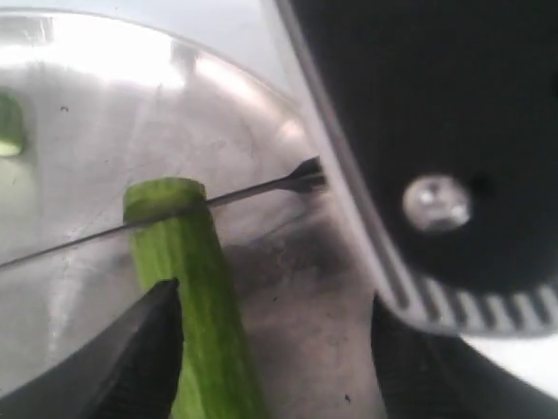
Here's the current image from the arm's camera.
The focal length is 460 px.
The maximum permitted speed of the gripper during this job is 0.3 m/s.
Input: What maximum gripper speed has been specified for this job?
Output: The maximum permitted gripper speed is 0.3 m/s.
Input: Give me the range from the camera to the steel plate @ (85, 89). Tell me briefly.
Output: I'd estimate 182 millimeters.
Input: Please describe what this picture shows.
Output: A thin blade rests across a long green vegetable on a shiny metal plate, with a smaller green piece to the left and dark gripper parts in the foreground.
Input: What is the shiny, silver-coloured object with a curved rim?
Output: A metal plate
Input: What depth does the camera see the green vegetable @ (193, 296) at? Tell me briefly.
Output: Somewhere near 129 millimeters.
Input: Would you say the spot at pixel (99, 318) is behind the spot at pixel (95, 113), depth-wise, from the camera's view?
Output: no
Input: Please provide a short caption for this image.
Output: Cutting a green vegetable on a metal plate
